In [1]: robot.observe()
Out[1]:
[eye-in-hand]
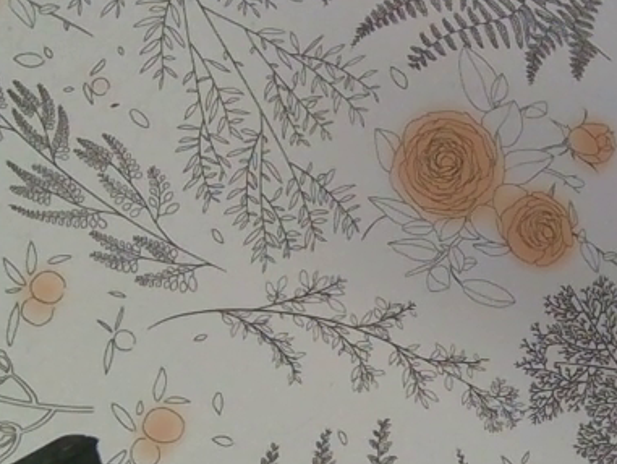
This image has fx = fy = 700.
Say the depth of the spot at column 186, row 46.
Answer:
About 9.8 in from the camera.
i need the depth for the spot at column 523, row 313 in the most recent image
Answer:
I'd estimate 9.6 in.
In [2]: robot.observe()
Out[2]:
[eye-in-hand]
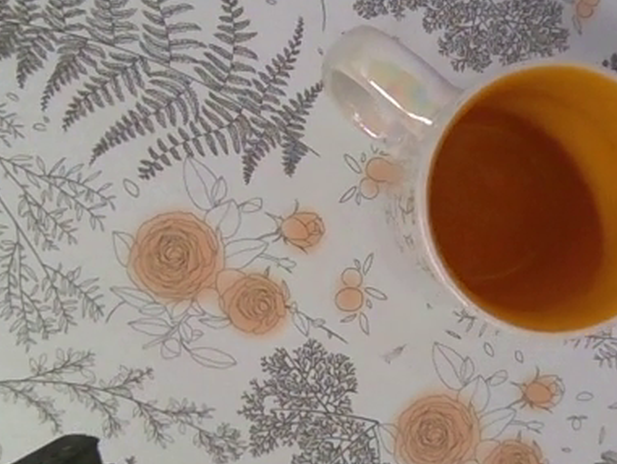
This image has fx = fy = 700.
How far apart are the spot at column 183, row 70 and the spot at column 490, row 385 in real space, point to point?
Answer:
Approximately 8.0 in.
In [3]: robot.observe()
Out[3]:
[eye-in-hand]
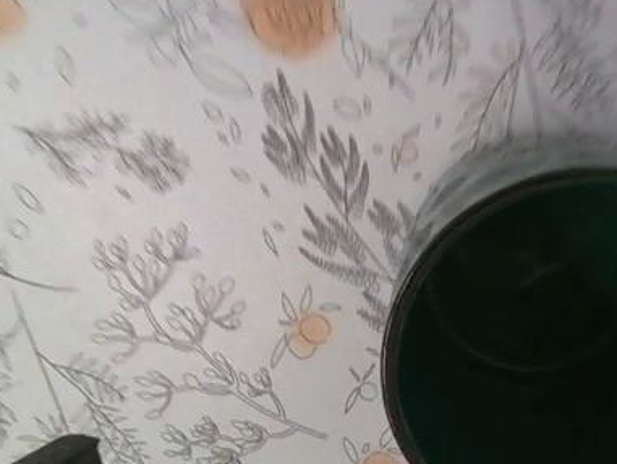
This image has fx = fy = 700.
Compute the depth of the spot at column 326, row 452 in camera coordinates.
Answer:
Close to 9.9 in.
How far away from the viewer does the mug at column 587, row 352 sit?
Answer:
The depth is 8.7 in.
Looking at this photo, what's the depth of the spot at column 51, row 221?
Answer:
Close to 9.7 in.
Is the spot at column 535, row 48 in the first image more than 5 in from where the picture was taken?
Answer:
Yes
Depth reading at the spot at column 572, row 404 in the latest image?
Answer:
Looks like 8.1 in.
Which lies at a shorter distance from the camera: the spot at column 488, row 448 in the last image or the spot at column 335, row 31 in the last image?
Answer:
the spot at column 488, row 448 in the last image
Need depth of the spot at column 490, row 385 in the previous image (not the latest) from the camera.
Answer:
Estimated at 12.8 in.
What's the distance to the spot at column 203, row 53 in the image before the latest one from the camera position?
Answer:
Estimated at 12.7 in.
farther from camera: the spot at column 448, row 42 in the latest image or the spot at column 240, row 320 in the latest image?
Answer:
The spot at column 240, row 320 in the latest image is the more distant one.
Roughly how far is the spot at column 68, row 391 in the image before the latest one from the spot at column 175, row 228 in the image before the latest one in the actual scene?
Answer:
Approximately 3.4 in.
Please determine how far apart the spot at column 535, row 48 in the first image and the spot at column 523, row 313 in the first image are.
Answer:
Roughly 3.9 in in a straight line.
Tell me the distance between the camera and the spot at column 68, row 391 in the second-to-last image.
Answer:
I'd say 13.0 in.
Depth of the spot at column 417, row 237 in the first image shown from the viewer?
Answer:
Its depth is about 9.6 in.
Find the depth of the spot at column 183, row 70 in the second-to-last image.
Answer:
12.7 in, roughly.
